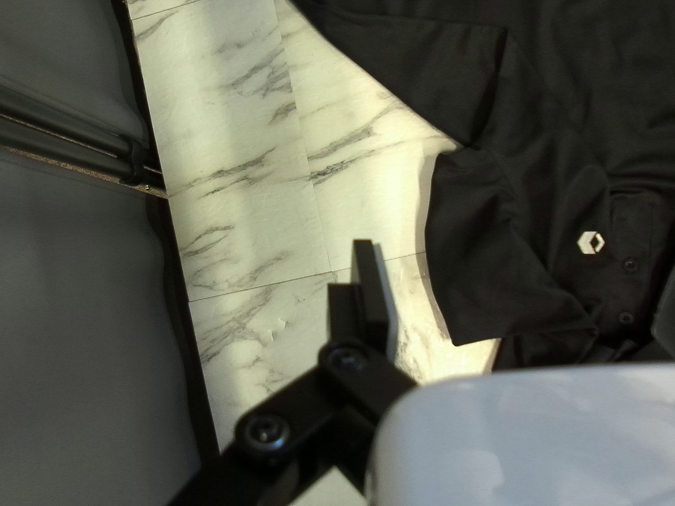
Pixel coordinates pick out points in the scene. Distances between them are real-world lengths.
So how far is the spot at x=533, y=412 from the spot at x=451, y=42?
around 49 cm
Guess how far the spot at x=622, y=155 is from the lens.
around 48 cm
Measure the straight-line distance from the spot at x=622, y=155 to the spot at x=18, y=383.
around 52 cm
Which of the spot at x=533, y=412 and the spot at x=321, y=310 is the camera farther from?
the spot at x=321, y=310
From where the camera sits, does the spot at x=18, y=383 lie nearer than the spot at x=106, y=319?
yes
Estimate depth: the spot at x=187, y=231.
around 53 cm
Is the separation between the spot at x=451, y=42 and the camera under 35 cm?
no
